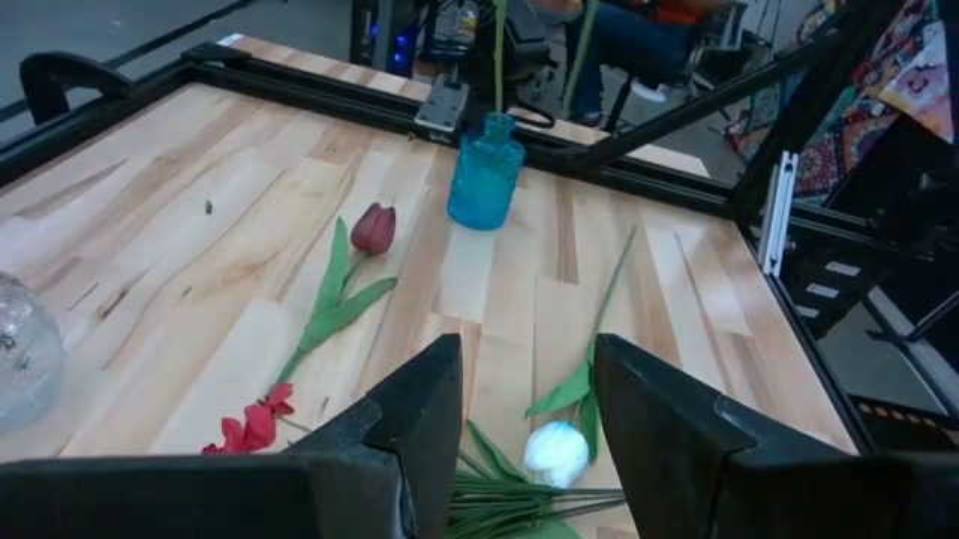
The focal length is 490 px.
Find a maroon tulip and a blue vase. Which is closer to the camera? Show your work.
Maroon tulip: pixel (370, 237), depth ≈ 41.0 cm
Blue vase: pixel (490, 151), depth ≈ 46.5 cm
Depths: 41.0 < 46.5
Answer: maroon tulip
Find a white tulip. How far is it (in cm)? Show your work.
Location: (558, 451)
Opposite edges: (551, 485), (562, 423)
Span in the image = √((562 - 551)² + (485 - 423)²) = 63 px
True span ≈ 4.0 cm
Depth = focal length × true span / span in the image = 490 × 4.0 / 63 = 31.1 cm
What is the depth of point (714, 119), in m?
3.56
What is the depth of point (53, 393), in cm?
27.0
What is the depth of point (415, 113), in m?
0.64
